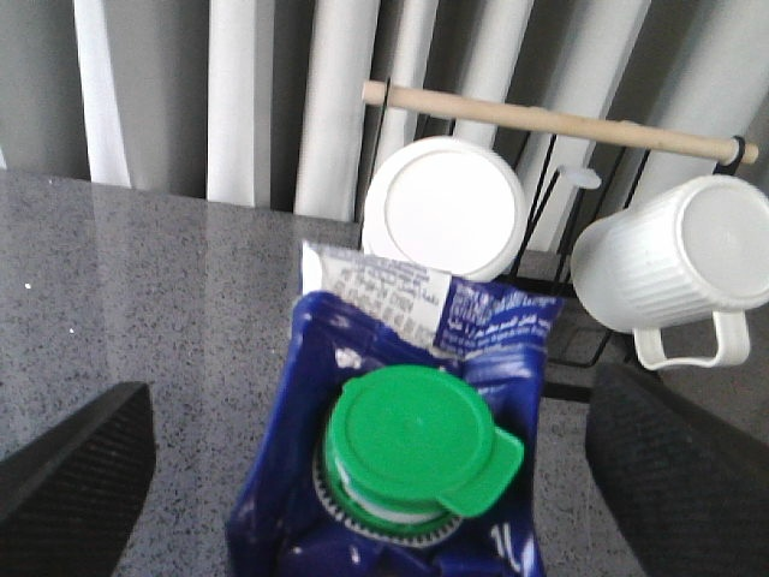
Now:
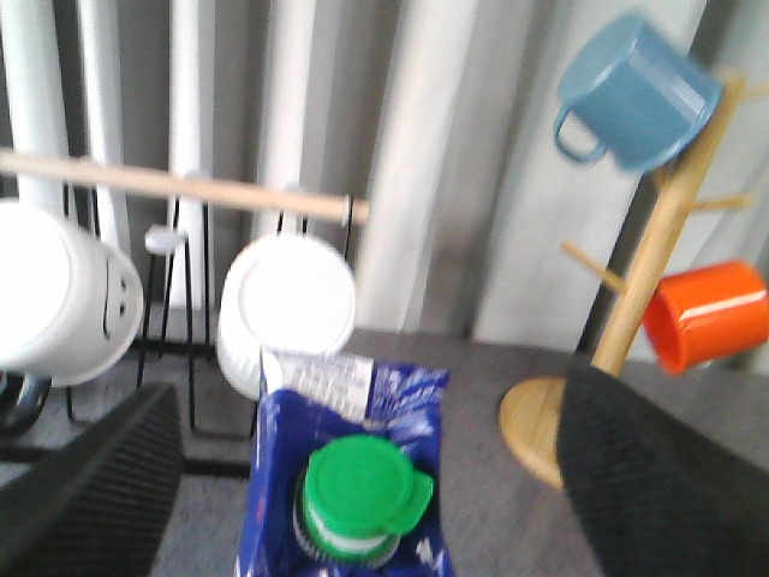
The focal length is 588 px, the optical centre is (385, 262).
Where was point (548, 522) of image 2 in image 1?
out of view
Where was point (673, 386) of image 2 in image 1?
out of view
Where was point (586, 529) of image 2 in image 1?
on the gripper
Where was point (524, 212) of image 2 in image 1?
out of view
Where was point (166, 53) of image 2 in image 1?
out of view
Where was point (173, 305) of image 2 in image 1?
hidden
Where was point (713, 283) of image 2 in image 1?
out of view
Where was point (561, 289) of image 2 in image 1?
out of view
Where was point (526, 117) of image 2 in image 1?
out of view
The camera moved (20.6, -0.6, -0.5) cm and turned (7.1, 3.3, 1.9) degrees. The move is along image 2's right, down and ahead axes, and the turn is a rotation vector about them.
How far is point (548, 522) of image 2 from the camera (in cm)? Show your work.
Match in image 1: out of view, so can't triangulate
Depth by eye: about 41.8 cm
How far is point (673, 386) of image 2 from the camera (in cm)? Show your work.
Match in image 1: out of view, so can't triangulate
Depth by eye: about 59.5 cm
